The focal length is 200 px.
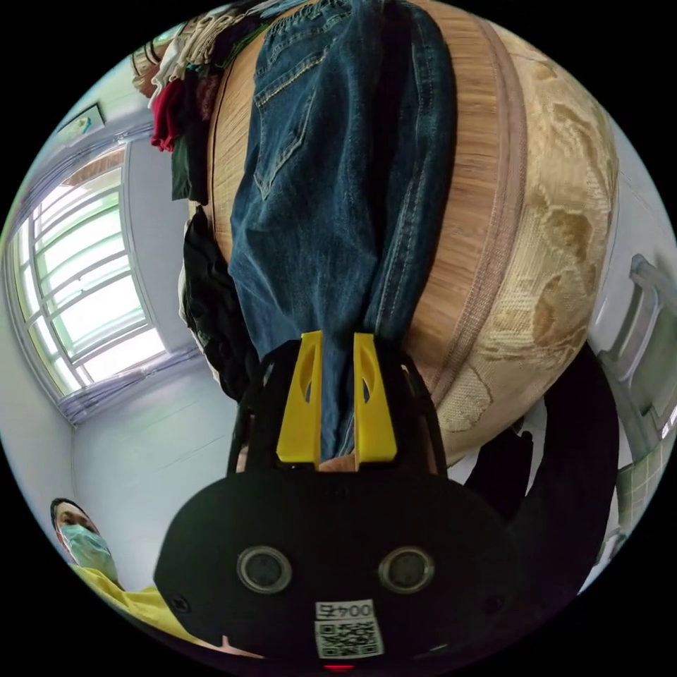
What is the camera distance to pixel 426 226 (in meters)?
0.074

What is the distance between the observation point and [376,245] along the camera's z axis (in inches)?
3.66

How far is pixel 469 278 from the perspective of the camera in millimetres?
74

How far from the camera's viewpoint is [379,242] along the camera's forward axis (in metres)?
0.093

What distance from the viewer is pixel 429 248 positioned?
0.079m

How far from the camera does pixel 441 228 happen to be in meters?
0.072
